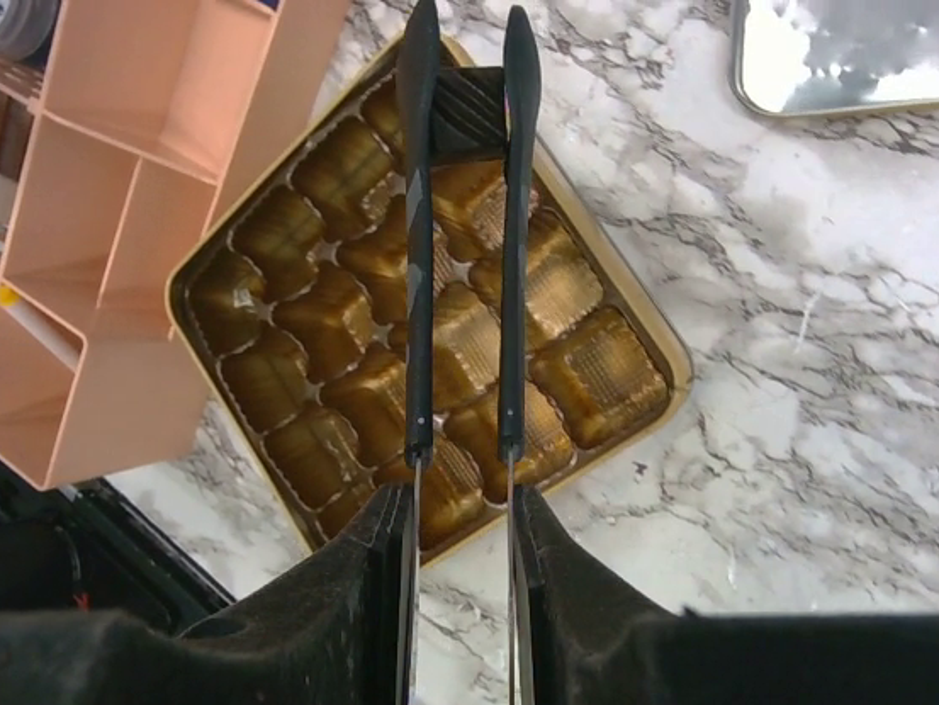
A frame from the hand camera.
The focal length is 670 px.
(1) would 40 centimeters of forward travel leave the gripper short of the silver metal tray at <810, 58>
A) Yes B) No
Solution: B
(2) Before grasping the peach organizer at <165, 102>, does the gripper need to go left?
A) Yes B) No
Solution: A
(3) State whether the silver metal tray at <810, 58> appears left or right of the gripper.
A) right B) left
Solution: A
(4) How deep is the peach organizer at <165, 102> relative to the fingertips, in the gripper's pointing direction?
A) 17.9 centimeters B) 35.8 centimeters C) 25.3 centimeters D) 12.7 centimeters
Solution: C
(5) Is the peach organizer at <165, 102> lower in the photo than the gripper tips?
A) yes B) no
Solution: B
